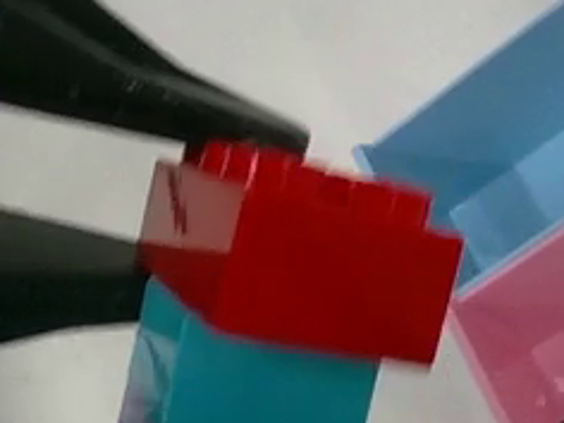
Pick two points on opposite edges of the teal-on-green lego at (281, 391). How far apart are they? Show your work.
Physical span ≈ 3.8 cm
Endpoints: (135, 355), (367, 413)
Apparent span = √((367 − 135)² + (413 − 355)²) = 239 px
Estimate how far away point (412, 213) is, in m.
0.13
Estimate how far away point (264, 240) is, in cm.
12.5
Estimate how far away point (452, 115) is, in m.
0.35
